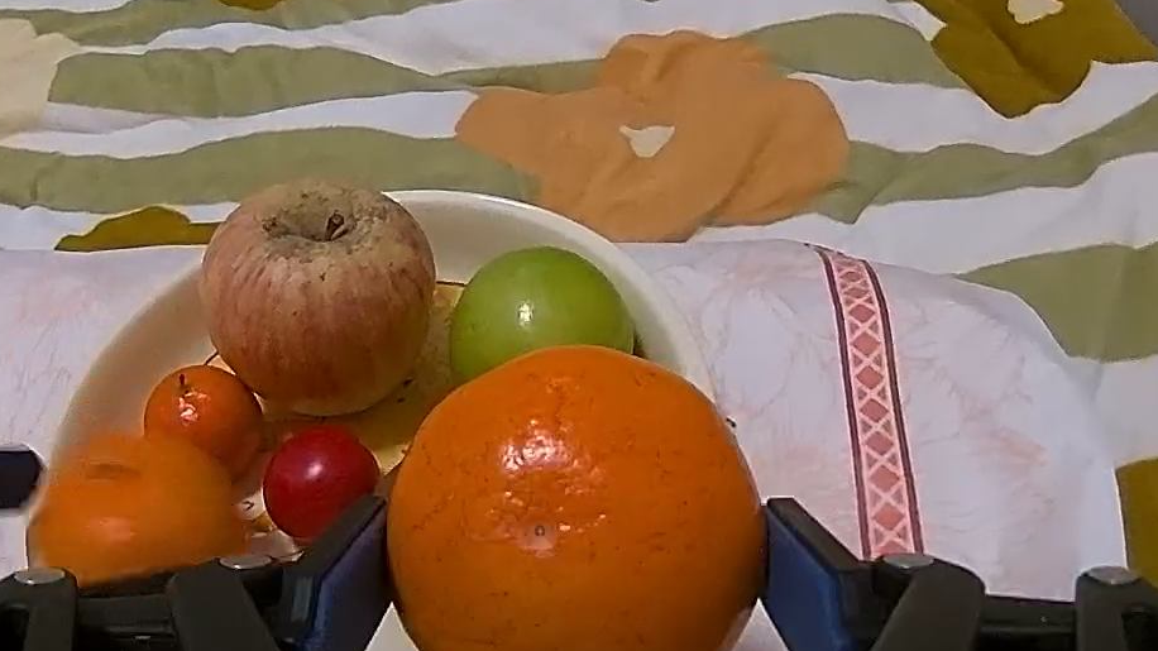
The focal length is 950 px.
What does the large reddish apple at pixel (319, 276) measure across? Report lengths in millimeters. 67
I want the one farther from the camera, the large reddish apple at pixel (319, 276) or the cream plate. cream plate
